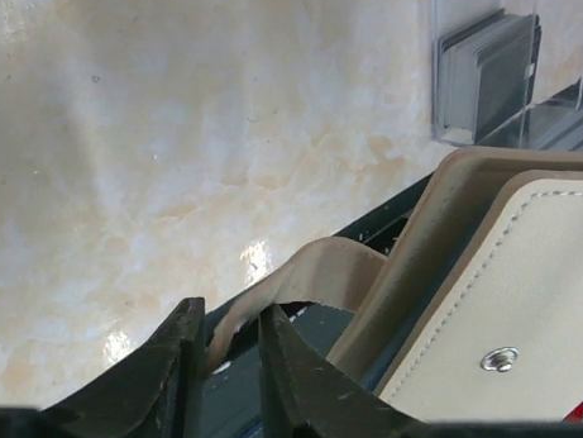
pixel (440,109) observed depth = 39.7 centimeters.
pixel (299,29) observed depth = 28.2 centimeters.
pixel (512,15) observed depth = 40.8 centimeters.
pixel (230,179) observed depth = 27.6 centimeters.
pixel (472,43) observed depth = 37.4 centimeters.
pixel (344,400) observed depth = 8.2 centimeters.
